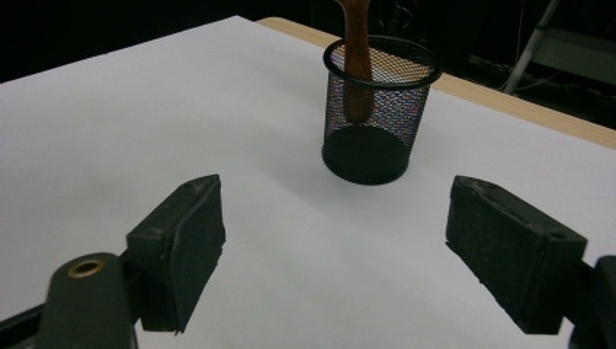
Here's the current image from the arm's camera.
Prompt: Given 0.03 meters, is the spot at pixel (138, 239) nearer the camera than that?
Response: No

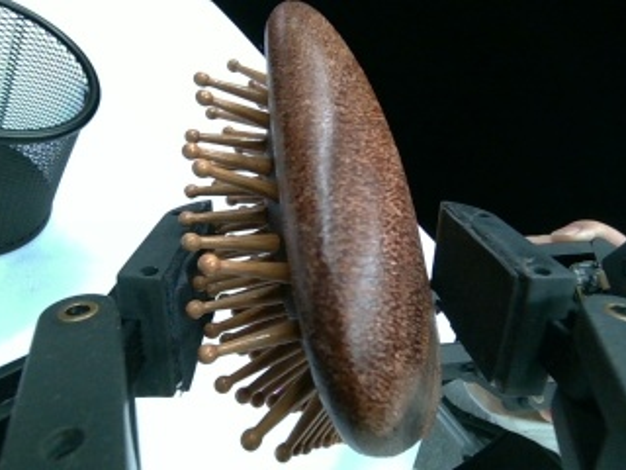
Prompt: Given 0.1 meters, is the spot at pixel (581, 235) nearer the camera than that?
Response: No

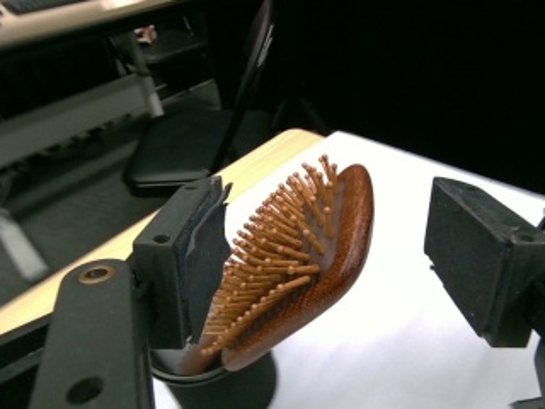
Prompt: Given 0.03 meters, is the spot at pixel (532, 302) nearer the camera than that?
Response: No

